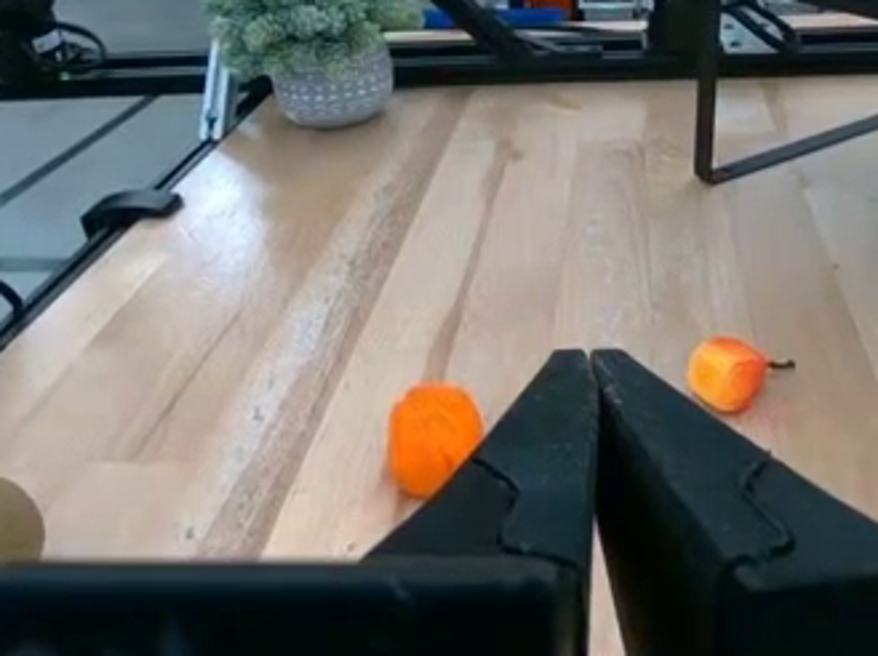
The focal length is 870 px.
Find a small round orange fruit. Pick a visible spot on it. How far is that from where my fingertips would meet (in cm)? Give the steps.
Where the fingertips would meet: at (583, 385), depth ~ 10.9 cm
Small round orange fruit: at (433, 422), depth ~ 32.0 cm
Forward = object depth - fingertip depth = 32.0 - 10.9 = 21.1 cm
Right of the fingertips ~ -3.5 cm
Down from the fingertips ~ 5.0 cm
Distance = sqrt(forward**2 + right**2 + down**2) = sqrt(21.1**2 + (-3.5)**2 + 5.0**2) = 22.0 cm
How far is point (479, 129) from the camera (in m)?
0.653
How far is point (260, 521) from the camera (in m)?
0.321
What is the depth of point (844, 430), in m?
0.340
